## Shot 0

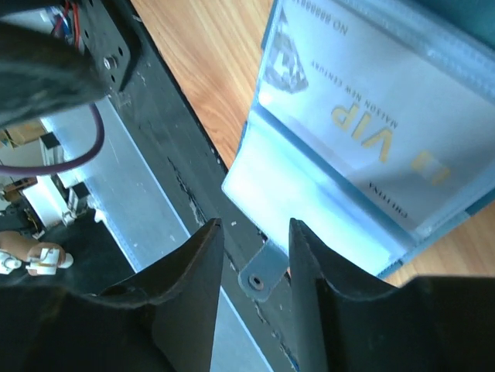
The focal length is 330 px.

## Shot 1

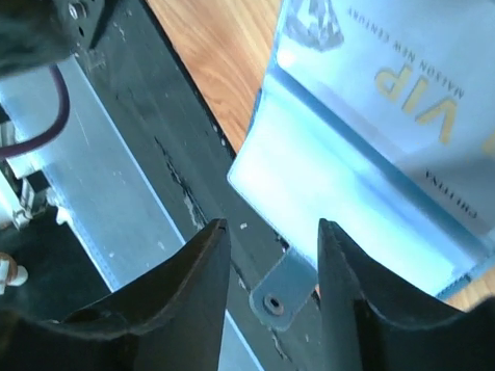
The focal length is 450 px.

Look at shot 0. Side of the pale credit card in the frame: right.
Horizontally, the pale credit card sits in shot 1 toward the right.
